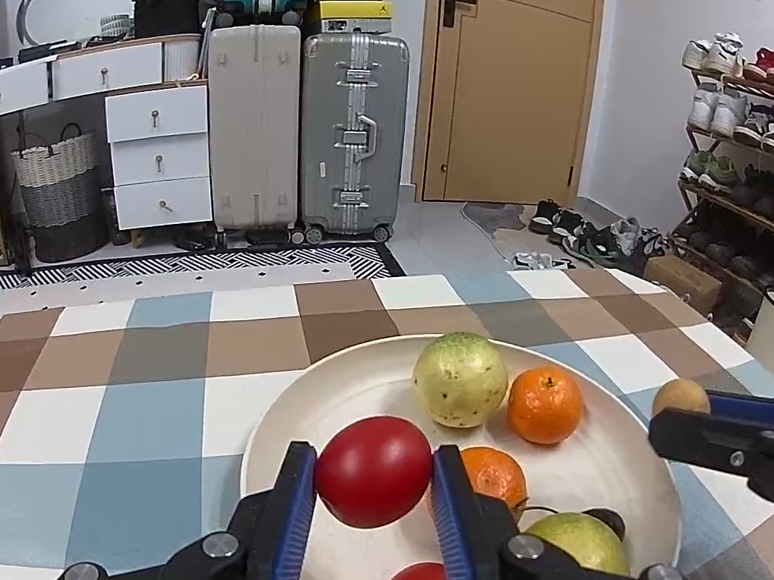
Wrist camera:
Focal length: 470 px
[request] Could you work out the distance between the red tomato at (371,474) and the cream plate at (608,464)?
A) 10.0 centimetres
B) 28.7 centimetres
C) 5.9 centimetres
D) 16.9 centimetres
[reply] D)
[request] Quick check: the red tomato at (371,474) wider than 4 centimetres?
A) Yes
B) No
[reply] B)
